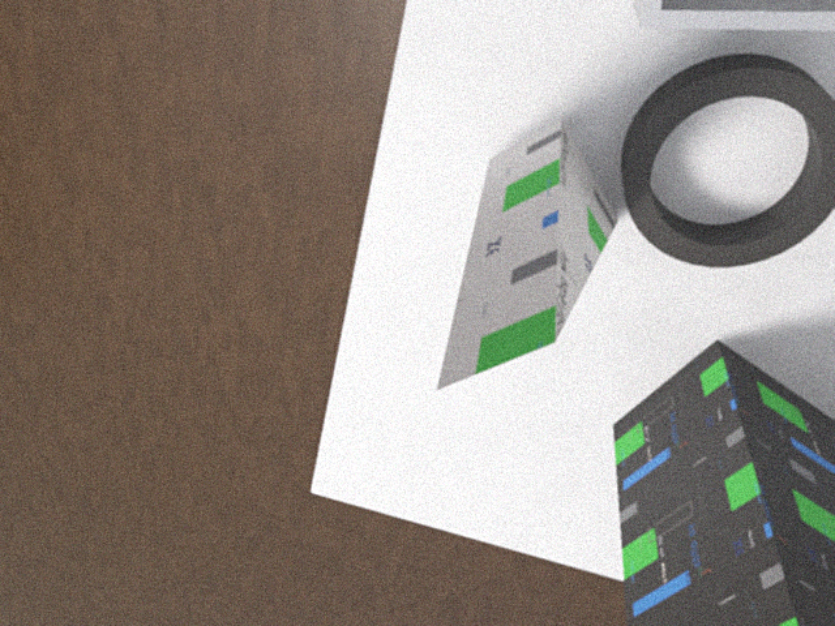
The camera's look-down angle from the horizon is 54 degrees.
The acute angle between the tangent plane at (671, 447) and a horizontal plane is 90 degrees.
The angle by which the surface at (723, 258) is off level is 0 degrees.
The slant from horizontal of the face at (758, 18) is 2 degrees.
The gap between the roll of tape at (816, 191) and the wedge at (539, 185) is 1.0 cm.
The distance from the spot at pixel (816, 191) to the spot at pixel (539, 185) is 13.8 cm.
